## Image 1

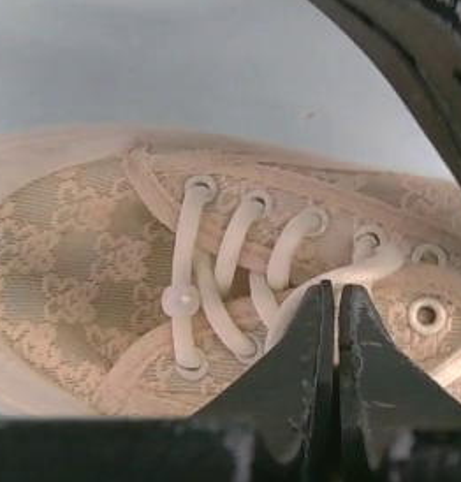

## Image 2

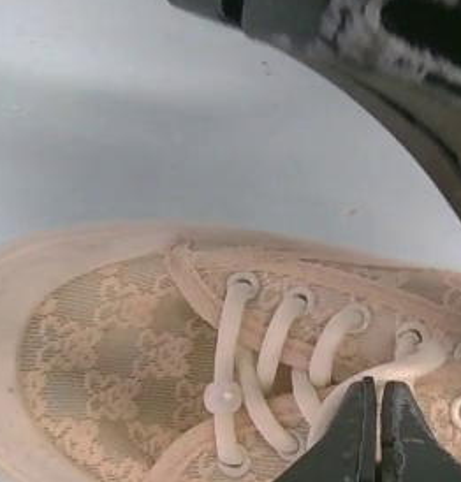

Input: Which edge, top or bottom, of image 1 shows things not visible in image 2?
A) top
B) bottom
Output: B
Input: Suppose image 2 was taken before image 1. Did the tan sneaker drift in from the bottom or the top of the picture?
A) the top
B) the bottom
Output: B
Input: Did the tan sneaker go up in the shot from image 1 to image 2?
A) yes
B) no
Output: B
